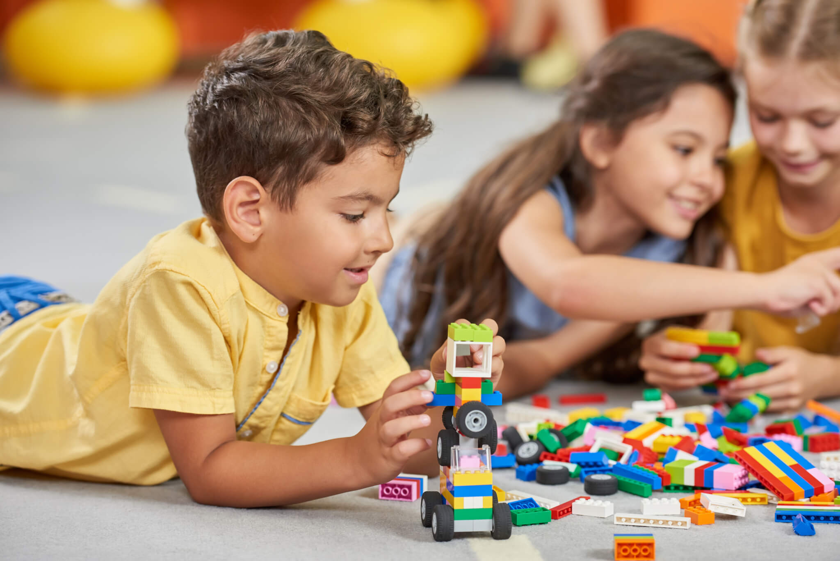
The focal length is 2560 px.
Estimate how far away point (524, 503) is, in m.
1.962
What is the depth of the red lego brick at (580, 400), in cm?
239.1
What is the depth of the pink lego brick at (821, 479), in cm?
200.3
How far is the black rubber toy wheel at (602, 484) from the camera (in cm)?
203.1
